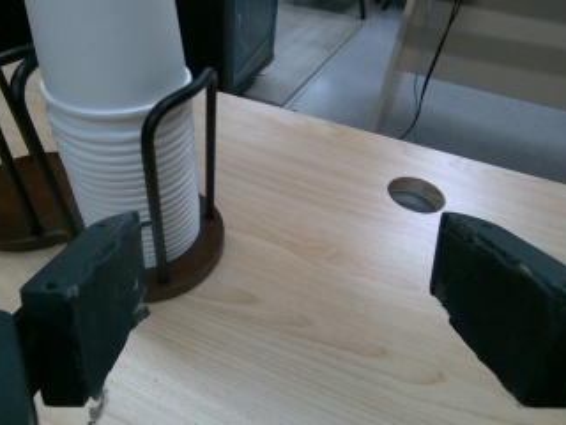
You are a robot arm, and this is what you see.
Comparing the spot at 305,82 and the ribbed rims at 117,167, the smaller distance from the camera belongs to the ribbed rims at 117,167.
In camera coordinates, the spot at 460,356 has a depth of 23.5 cm.
The distance from the camera to the spot at 239,126 exceeds that to the spot at 437,202 by 6.1 cm.
Along the camera's viewing axis, the spot at 61,383 is 6.5 cm out.
